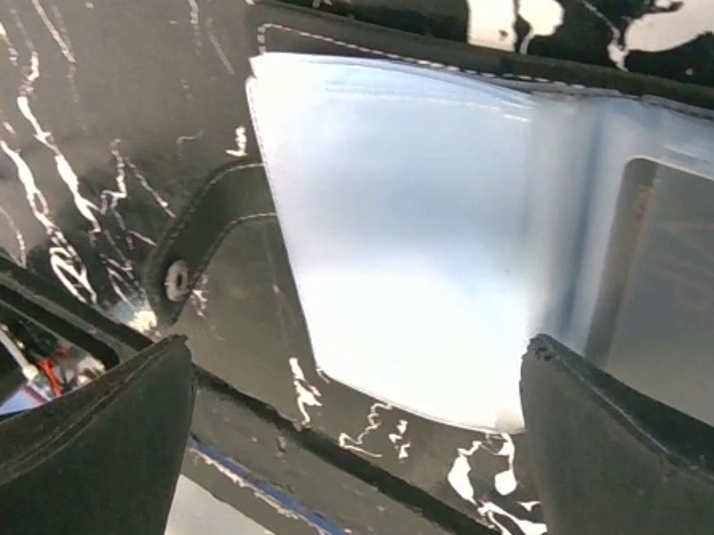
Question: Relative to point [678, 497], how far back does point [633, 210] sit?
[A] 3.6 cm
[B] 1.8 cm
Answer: A

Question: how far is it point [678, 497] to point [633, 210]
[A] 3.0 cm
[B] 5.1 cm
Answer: B

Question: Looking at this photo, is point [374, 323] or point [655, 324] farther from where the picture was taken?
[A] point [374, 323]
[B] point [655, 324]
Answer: A

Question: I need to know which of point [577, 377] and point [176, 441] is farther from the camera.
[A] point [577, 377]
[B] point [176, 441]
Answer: B

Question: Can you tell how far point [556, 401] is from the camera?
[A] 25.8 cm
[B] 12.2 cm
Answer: B

